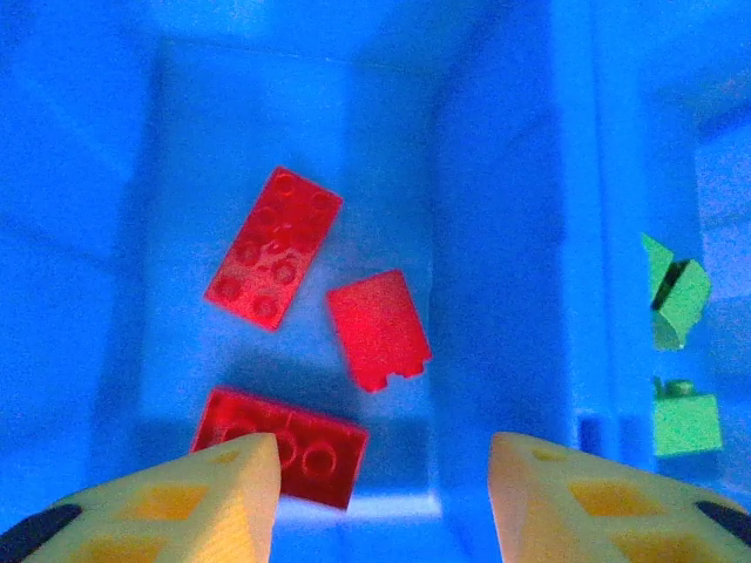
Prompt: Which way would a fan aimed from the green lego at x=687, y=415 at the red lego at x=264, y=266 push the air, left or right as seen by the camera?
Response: left

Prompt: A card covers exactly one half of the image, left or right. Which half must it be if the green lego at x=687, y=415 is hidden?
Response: right

